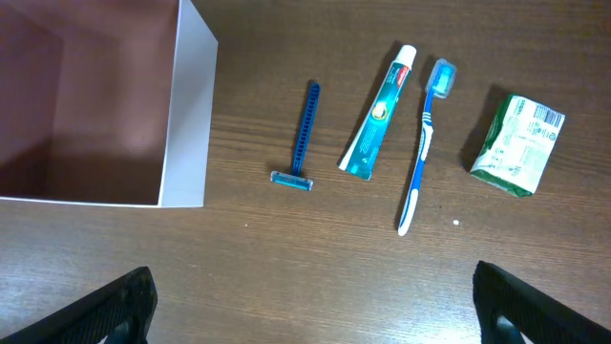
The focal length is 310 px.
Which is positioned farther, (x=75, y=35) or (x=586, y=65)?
(x=75, y=35)

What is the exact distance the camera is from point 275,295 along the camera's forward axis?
1.072 feet

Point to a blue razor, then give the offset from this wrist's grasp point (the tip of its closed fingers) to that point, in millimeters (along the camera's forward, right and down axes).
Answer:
[301, 139], offset (243, -2, -70)

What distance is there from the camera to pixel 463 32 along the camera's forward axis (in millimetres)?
343

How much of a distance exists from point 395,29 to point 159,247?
0.36 metres

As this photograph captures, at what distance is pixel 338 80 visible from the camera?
13.62 inches

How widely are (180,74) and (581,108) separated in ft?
1.34

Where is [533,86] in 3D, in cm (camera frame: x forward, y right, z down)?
(33.1, 24.9, -9.1)

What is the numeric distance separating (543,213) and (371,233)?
0.18m

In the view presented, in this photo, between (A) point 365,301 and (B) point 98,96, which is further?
(B) point 98,96

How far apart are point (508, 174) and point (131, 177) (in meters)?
0.39

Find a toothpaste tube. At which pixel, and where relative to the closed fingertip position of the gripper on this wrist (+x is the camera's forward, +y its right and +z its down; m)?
(379, 109), offset (0.225, 0.079, -0.099)

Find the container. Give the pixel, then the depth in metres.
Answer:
(186, 114), 0.286 metres

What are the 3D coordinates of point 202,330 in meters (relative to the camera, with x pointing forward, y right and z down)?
(0.328, -0.107, 0.169)

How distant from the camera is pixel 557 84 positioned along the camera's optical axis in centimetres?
33.0

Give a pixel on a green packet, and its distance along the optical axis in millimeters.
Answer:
(517, 143), 296 millimeters

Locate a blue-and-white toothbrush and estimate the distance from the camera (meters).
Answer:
(423, 143), 0.322 meters

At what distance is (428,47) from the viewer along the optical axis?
0.34 m

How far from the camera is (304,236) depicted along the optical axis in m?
0.33

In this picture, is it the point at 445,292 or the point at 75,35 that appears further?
the point at 75,35

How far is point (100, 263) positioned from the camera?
0.34 m

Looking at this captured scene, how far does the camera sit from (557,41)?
33.5 centimetres
